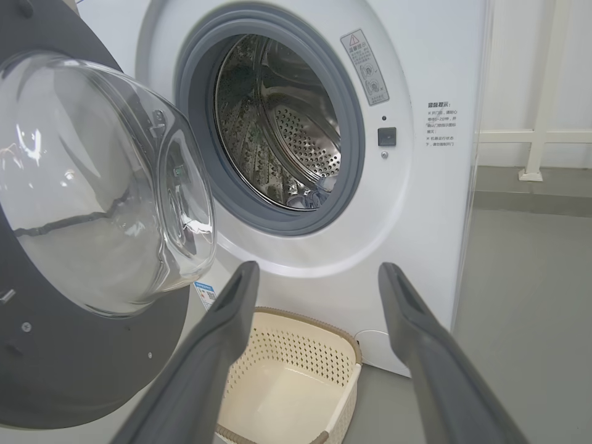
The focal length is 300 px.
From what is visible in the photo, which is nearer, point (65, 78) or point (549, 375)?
point (65, 78)

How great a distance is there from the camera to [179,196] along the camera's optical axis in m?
0.375

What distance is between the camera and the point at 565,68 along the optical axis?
796mm

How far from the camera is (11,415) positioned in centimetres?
20.1

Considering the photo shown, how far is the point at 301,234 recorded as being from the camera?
0.514 m

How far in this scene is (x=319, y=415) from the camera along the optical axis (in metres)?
0.521

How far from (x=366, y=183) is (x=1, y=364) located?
1.260ft

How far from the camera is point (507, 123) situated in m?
0.929

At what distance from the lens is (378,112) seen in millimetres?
351

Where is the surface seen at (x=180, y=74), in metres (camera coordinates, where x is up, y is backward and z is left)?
(0.226, -0.460, 0.177)

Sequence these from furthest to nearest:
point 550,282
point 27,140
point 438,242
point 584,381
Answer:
1. point 550,282
2. point 584,381
3. point 438,242
4. point 27,140

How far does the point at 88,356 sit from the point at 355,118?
364 mm

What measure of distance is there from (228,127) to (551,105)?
2.981 feet

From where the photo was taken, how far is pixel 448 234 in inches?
14.12

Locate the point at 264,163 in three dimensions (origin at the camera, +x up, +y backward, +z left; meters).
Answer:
(0.137, -0.703, 0.077)

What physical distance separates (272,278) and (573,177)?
101.8 centimetres

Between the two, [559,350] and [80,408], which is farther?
[559,350]

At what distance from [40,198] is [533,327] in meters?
0.800

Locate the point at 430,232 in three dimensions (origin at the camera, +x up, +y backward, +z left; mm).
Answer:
(-14, -371, -166)

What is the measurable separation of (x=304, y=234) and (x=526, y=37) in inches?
35.38

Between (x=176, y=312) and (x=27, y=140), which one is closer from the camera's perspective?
(x=27, y=140)

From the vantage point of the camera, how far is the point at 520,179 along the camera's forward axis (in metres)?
0.946

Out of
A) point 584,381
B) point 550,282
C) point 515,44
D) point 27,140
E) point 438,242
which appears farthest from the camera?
point 515,44
